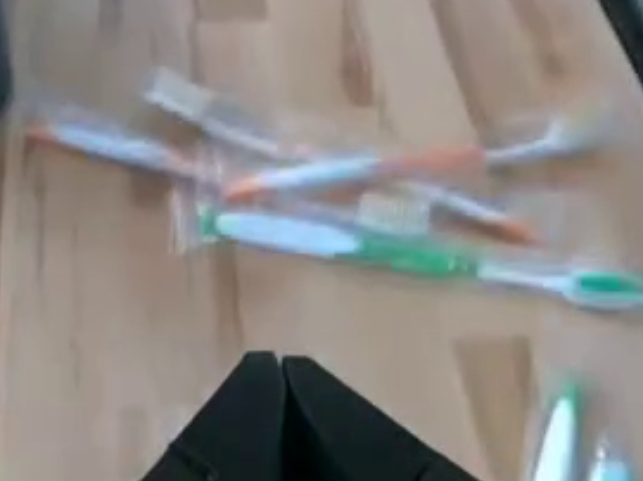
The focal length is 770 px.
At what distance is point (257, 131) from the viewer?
0.37 m

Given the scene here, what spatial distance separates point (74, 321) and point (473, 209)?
7.20 inches

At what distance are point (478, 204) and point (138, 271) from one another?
0.16 metres

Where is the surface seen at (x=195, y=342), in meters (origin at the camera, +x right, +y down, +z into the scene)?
(-0.051, 0.041, 0.305)

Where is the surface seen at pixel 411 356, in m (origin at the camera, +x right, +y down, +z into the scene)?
(0.035, 0.047, 0.317)

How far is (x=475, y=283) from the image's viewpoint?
341 mm

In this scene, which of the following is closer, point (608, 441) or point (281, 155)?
point (608, 441)

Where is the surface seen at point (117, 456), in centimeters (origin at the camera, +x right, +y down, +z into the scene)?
(-7.6, 8.0, 27.5)

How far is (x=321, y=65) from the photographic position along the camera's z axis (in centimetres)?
39.9

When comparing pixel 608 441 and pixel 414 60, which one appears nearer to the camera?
pixel 608 441

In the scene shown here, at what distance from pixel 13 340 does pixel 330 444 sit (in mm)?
249

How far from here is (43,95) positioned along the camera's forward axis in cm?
36.2

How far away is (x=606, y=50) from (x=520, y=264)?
15.2cm

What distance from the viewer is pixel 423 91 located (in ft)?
1.31

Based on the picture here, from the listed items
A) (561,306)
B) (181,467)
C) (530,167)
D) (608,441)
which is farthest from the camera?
(530,167)

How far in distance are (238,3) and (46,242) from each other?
176 millimetres

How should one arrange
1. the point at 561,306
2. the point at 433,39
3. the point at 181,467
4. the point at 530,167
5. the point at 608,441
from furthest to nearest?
the point at 433,39 → the point at 530,167 → the point at 561,306 → the point at 608,441 → the point at 181,467

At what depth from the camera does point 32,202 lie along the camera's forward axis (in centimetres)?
32.8

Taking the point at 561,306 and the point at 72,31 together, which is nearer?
the point at 561,306

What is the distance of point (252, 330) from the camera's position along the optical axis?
0.31m

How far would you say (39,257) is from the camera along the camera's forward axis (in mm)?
314

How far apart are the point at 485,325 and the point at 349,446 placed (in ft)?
0.86

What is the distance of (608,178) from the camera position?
384 millimetres
